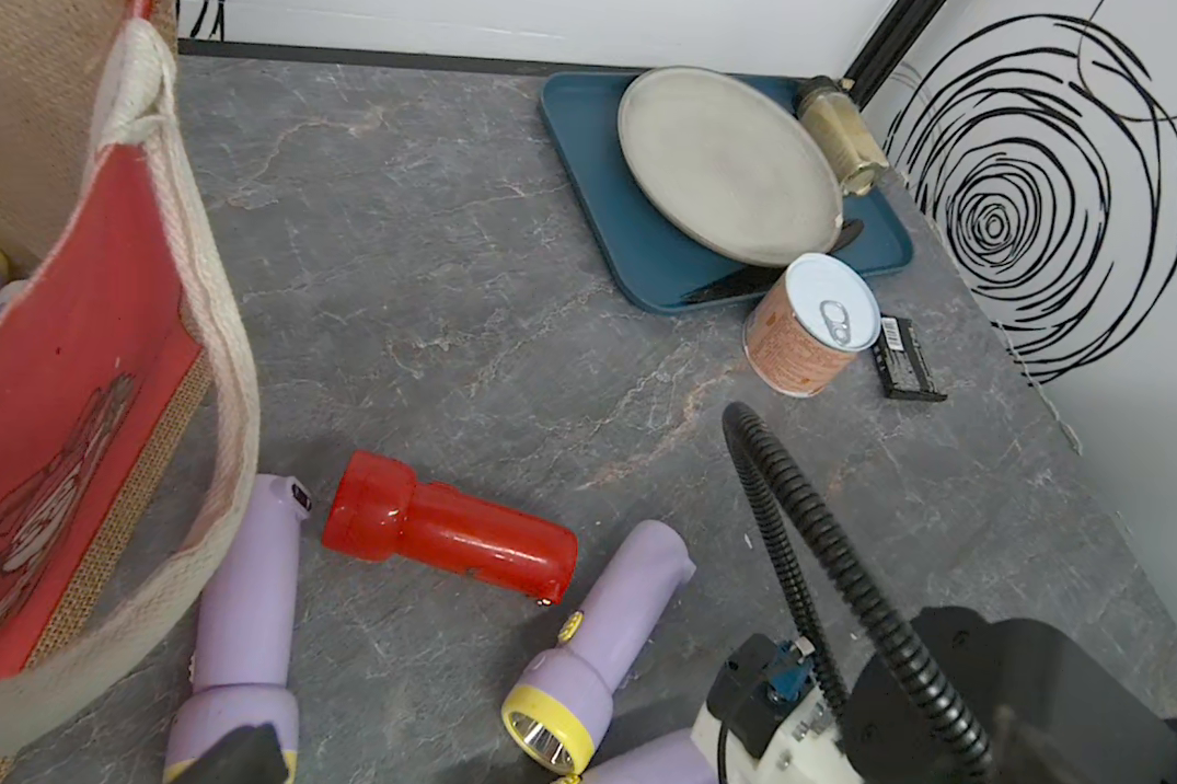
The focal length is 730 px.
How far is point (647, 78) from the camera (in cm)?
60.8
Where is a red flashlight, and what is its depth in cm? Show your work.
Location: (390, 517)
Opposite edges: (335, 496), (572, 570)
Apparent span = √((572 − 335)² + (570 − 496)²) = 248 px
True span ≈ 11.8 cm
Depth = focal length × true span ÷ apparent span = 730 × 11.8 ÷ 248 = 34.7 cm
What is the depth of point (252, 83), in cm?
48.6
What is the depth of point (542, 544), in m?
0.37
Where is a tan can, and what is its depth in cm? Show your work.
Location: (812, 325)
Opposite edges: (760, 374), (858, 276)
Apparent span = √((858 − 760)² + (374 − 276)²) = 139 px
True span ≈ 9.5 cm
Depth = focal length × true span ÷ apparent span = 730 × 9.5 ÷ 139 = 49.9 cm
